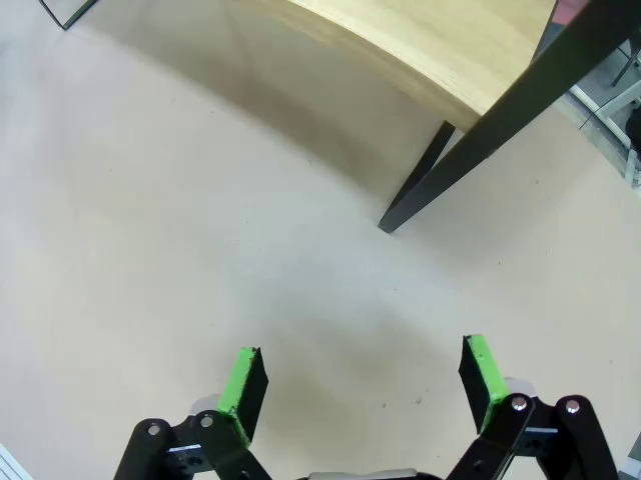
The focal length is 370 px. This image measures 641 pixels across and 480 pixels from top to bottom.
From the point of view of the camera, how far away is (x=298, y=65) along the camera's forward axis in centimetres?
26.8

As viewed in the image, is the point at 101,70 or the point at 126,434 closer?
the point at 126,434

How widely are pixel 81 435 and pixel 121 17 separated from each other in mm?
384

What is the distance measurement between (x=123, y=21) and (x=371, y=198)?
0.972ft

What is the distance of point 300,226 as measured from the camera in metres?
0.250

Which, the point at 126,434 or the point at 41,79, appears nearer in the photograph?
the point at 126,434

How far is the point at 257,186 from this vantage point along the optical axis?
253 millimetres

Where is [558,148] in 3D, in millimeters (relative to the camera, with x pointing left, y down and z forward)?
(-222, -91, 266)

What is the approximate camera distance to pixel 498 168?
26.1cm

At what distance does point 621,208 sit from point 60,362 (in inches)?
20.41

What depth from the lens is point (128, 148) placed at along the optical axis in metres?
0.255

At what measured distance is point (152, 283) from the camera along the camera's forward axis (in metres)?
0.241

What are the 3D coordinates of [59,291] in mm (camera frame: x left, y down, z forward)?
(199, 33, 238)

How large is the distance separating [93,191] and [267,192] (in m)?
0.141

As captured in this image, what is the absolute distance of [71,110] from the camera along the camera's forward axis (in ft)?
0.851

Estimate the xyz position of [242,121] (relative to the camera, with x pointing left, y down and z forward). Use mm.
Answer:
(52, -97, 260)

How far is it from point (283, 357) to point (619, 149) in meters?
1.226

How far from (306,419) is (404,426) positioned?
0.070m

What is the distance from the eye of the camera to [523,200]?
0.846 feet

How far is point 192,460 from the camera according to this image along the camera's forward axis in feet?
0.281
